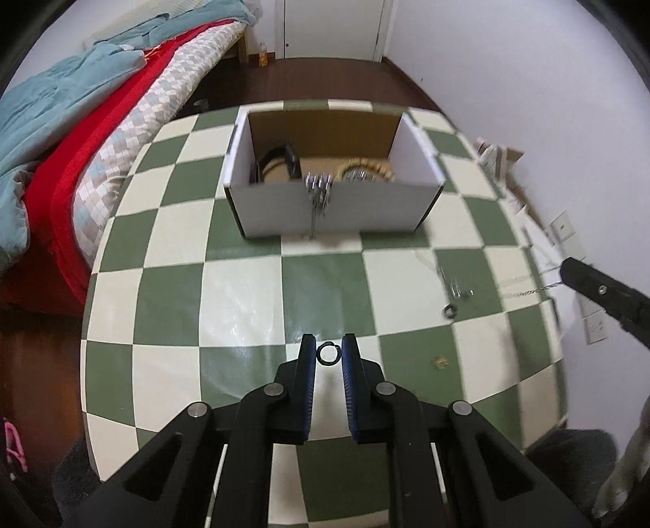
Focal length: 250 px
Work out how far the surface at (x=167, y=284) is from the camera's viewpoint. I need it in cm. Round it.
21
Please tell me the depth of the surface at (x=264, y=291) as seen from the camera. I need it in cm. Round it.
21
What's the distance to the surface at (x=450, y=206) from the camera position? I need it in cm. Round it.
27
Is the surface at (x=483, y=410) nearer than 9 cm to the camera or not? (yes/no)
no
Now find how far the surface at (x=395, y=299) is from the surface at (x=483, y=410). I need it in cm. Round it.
14
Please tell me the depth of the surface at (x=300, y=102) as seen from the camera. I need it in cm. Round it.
35
